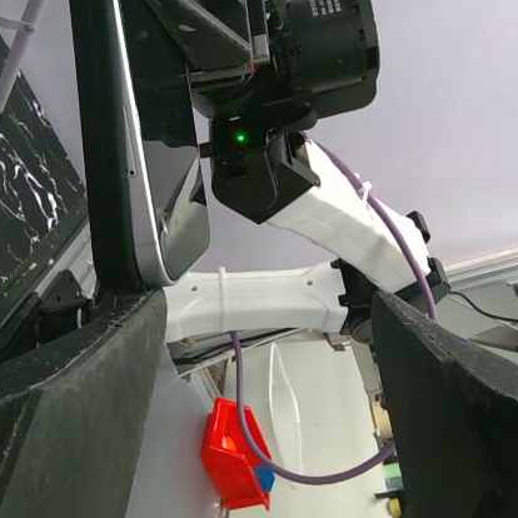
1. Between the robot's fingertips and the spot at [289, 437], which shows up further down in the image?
In the image, the spot at [289, 437] appears further down.
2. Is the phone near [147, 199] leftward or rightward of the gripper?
Left, that's it.
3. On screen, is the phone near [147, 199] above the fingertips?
Yes.
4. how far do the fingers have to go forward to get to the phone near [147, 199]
Approximately 0.01m.
